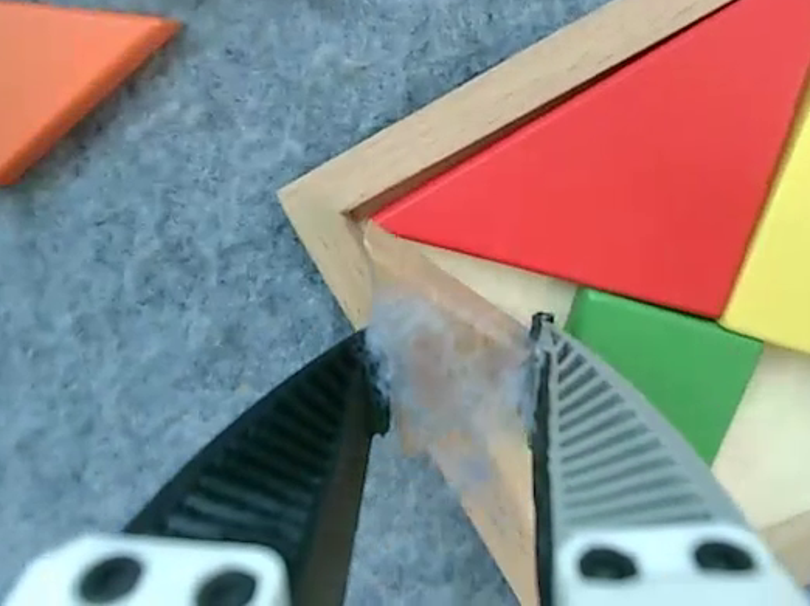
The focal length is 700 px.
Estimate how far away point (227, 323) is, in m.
0.144
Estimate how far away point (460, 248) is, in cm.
13.0
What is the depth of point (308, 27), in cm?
13.1
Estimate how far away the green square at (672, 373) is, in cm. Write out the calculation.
Real size: about 3.5 cm
Endpoints: (565, 325), (739, 404)
Apparent size = sqrt((739 - 565)^2 + (404 - 325)^2) = 191 px
Distance from the camera = focal length * real size / apparent size = 700 * 3.5 / 191 = 12.8 cm
